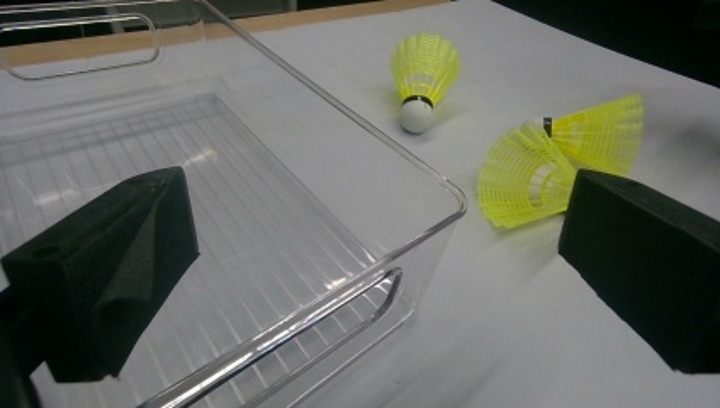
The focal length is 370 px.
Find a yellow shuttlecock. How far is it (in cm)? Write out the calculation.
Position in the image: (427, 63)
Edges: (391, 65), (443, 94)
Span in pixels = sqrt((443 - 391)^2 + (94 - 65)^2) = 60 px
True span: about 5.2 cm
Distance = focal length * true span / span in pixels = 370 * 5.2 / 60 = 32.1 cm
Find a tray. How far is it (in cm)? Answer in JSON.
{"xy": [326, 213], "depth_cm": 23.2}
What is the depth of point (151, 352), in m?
0.158
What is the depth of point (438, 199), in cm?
14.5
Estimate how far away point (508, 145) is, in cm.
23.6
